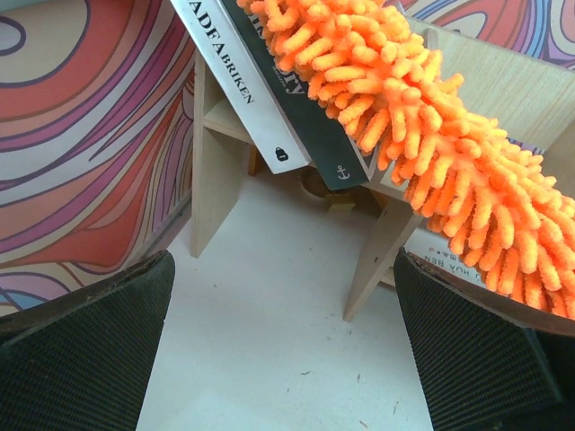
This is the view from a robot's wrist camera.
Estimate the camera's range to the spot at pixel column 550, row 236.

162 millimetres

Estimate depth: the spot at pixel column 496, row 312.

80 millimetres

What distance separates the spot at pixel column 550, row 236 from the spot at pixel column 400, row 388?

374 millimetres

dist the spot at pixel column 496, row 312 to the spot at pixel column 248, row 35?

235 millimetres

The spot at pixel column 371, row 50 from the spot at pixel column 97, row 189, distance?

382 millimetres

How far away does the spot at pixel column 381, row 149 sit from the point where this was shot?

187 millimetres

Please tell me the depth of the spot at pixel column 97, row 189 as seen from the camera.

431 millimetres

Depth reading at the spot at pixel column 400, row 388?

464 millimetres

